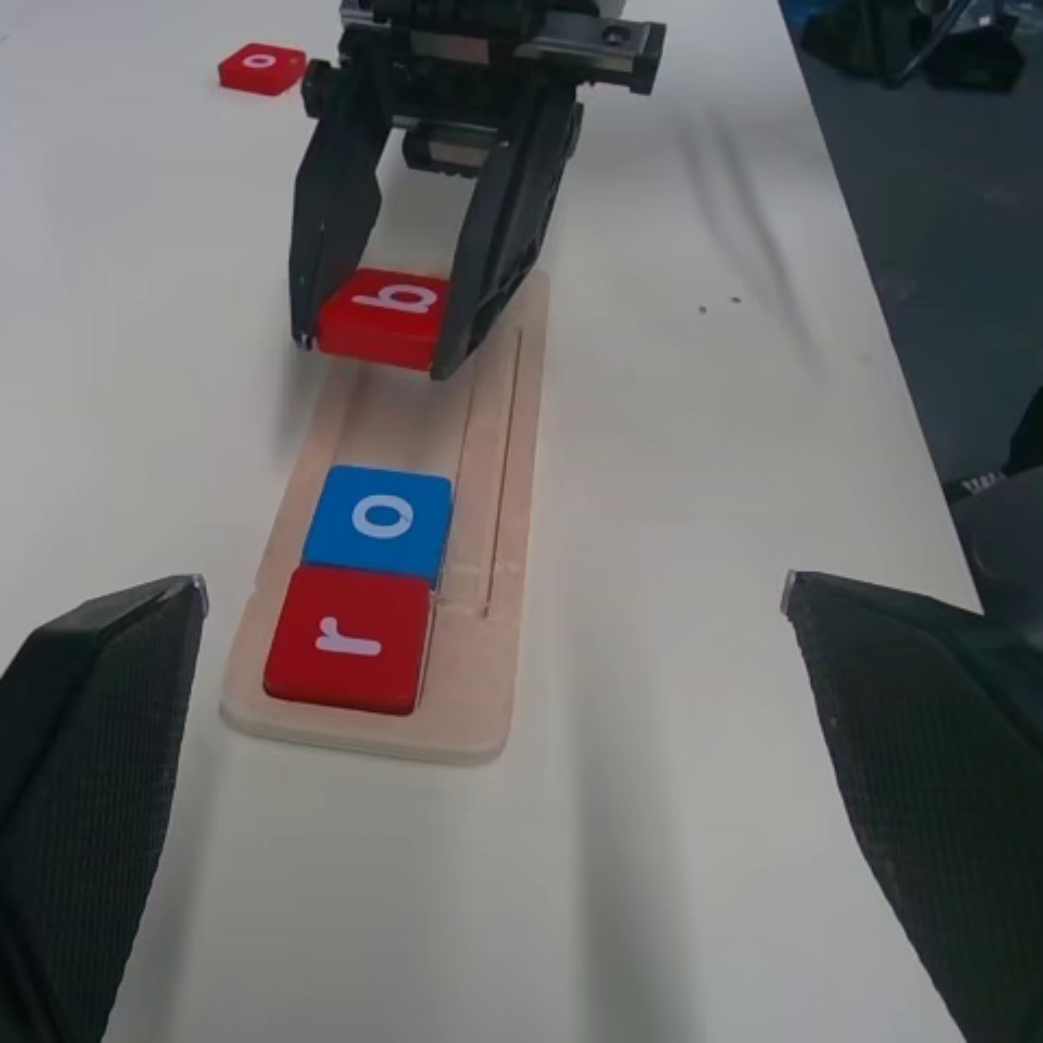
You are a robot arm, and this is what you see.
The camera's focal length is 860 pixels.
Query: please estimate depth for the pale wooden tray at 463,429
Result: 22.8 centimetres.
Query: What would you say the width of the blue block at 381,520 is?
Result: 3.0 centimetres.
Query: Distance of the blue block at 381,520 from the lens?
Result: 19.8 centimetres.
